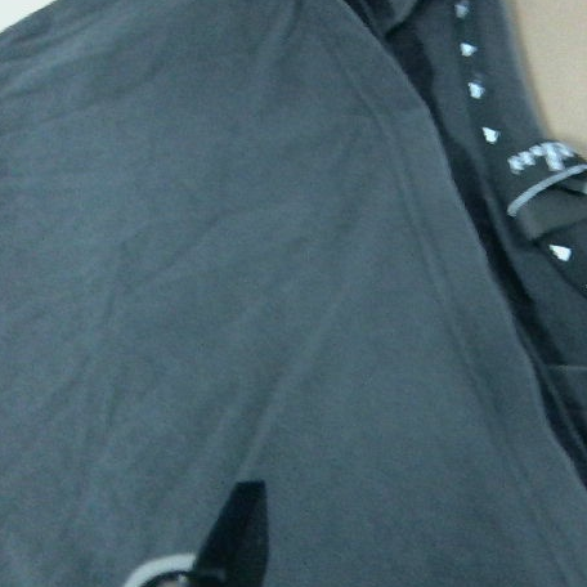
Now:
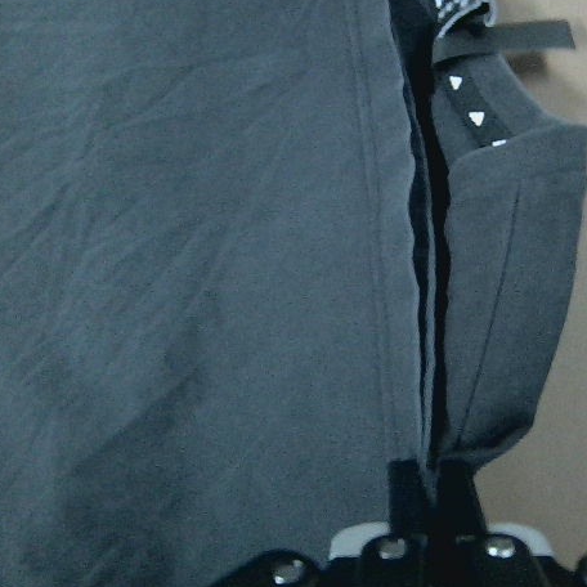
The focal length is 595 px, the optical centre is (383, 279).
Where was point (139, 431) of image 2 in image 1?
out of view
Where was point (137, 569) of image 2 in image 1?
out of view
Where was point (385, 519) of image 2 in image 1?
out of view
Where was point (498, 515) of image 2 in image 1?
out of view
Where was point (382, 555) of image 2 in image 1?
out of view
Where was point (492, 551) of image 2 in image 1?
on the gripper
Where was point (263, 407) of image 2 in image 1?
out of view
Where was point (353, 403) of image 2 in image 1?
out of view
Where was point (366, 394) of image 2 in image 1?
out of view
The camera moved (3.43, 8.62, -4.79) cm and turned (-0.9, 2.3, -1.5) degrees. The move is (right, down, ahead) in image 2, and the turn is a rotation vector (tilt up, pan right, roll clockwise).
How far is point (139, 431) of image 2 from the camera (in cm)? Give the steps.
Same point in image 1: out of view, so can't triangulate
Depth ≈ 21.6 cm
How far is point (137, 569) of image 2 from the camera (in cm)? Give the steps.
Same point in image 1: out of view, so can't triangulate
Depth ≈ 20.0 cm
